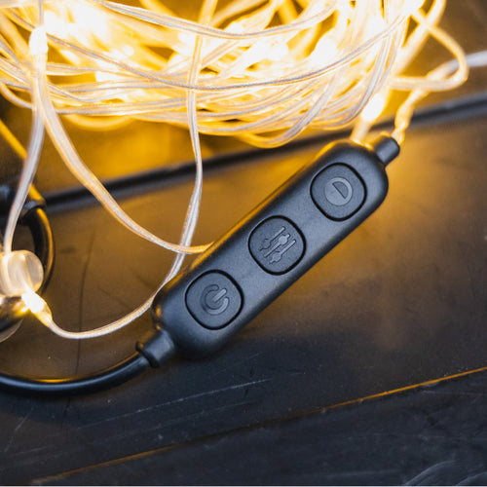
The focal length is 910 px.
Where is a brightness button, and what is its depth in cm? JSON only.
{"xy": [338, 192], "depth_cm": 20.8}
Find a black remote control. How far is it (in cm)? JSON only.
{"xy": [274, 245], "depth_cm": 20.4}
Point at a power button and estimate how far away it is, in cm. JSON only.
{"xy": [213, 299], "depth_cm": 19.9}
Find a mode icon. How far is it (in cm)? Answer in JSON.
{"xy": [277, 244], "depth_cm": 20.4}
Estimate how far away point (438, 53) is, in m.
0.249
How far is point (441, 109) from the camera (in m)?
0.239
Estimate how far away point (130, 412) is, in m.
0.201
